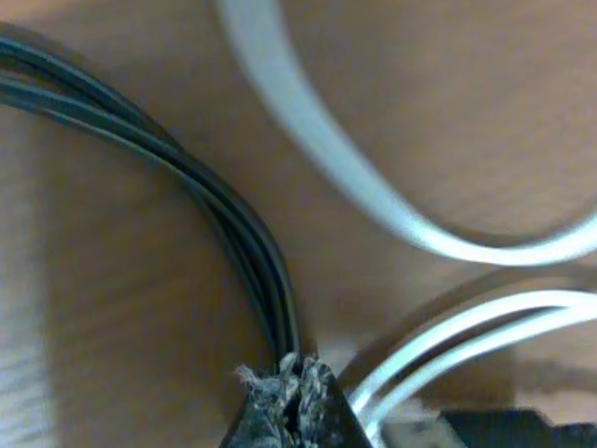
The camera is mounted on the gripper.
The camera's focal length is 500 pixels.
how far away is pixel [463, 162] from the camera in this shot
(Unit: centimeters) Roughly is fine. 10 cm.
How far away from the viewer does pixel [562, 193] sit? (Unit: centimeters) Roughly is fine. 11 cm.
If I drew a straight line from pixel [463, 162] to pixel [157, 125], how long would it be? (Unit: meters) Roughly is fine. 0.06 m.
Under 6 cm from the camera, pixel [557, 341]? No.
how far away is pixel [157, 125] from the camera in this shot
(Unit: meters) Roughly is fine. 0.09 m.
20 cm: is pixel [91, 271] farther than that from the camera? No.
